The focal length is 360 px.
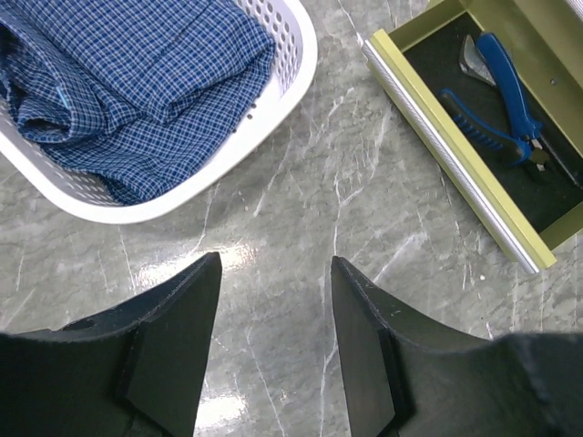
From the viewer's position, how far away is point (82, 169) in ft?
0.901

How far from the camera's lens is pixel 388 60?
30.5 cm

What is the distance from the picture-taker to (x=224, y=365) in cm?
31.4

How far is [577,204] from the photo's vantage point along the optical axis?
0.347 metres

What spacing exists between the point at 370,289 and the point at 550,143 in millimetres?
349

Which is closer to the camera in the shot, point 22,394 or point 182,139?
point 22,394

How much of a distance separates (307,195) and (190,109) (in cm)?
13.7

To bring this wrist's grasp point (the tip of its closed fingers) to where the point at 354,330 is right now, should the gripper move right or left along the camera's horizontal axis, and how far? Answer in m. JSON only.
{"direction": "right", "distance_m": 0.023}

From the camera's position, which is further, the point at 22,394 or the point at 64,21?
the point at 64,21

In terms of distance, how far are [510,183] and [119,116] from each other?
1.229 feet

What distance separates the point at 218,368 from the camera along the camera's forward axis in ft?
1.028

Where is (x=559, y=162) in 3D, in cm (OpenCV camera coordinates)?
(26.5, -5.7, 34.7)

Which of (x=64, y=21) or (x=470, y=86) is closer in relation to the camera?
(x=64, y=21)

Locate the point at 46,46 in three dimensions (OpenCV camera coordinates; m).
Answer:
(-0.194, -0.138, 0.280)

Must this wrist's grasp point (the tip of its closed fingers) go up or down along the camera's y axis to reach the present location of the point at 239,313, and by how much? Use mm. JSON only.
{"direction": "down", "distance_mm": 66}

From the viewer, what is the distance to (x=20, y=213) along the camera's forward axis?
321mm

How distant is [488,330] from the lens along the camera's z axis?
1.114 ft

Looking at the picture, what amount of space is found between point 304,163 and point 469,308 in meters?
0.213

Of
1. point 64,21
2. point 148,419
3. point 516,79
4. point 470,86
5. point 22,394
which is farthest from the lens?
point 470,86

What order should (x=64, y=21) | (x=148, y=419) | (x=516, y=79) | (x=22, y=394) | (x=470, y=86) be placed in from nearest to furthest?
(x=22, y=394)
(x=148, y=419)
(x=64, y=21)
(x=516, y=79)
(x=470, y=86)

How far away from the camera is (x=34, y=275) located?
313mm

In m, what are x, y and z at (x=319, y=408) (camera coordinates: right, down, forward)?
(0.026, 0.167, 0.315)

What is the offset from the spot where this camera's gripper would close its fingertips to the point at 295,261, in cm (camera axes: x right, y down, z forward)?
(1.1, 2.1, 18.6)

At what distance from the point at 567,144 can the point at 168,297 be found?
16.07 inches

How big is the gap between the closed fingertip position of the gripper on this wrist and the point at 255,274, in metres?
0.185

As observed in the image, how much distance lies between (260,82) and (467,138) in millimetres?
202

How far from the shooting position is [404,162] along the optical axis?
0.361 meters
